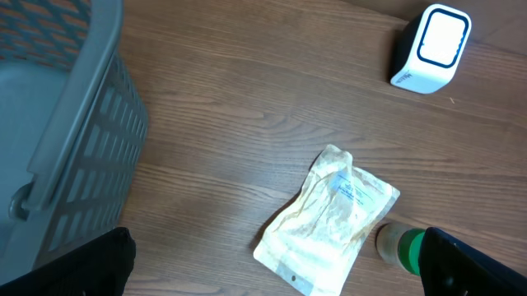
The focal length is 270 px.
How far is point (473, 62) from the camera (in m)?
0.533
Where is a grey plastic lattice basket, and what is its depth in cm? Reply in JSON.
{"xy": [74, 117], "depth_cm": 16.0}
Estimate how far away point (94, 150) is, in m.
0.231
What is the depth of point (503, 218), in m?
0.496
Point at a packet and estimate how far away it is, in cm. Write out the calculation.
Pixel: (315, 235)
Edge pixels: (295, 201), (360, 247)
Size in the image = √((360 − 295)² + (247 − 201)²) = 80 px
Actual size ≈ 12.3 cm
Distance from the camera = focal length × actual size / size in the image = 270 × 12.3 / 80 = 41.5 cm
